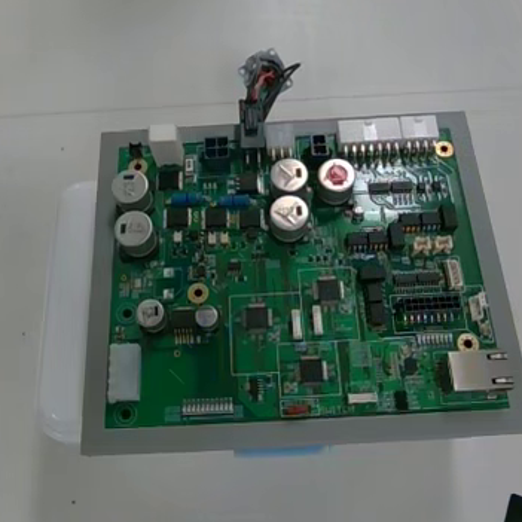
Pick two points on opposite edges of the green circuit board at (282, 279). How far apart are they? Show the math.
Actual size ~ 17.0 cm
Opposite edges: (112, 288), (479, 269)
Size in the image = sqrt((479 - 112)**2 + (288 - 269)**2) = 367 px
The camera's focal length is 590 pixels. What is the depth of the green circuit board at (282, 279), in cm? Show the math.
Distance = focal length * actual size / size in the image = 590 * 17.0 / 367 = 27.3 cm
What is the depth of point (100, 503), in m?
0.36
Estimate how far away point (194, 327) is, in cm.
26.3
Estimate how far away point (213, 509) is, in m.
0.36
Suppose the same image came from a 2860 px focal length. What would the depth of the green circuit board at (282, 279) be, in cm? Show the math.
Distance = focal length * actual size / size in the image = 2860 * 17.0 / 367 = 132.5 cm
